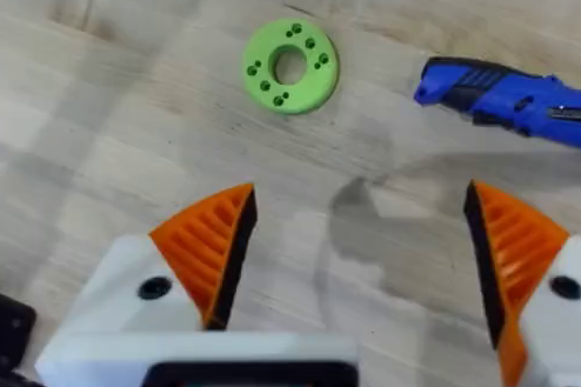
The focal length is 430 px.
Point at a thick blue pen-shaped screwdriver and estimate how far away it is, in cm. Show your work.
Position in the image: (511, 98)
Edges: (545, 138), (559, 80)
Size in pixels = √((559 − 545)² + (138 − 80)²) = 60 px
Real size ≈ 4.8 cm
Depth = focal length × real size / size in pixels = 430 × 4.8 / 60 = 34.4 cm
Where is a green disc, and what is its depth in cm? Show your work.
Position in the image: (286, 35)
Edges: (242, 66), (338, 66)
Size in pixels = 338 − 242 = 96 px
Real size ≈ 9.0 cm
Depth = focal length × real size / size in pixels = 430 × 9.0 / 96 = 40.3 cm
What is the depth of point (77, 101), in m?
0.44
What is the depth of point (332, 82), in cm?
39.8
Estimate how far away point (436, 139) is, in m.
0.40
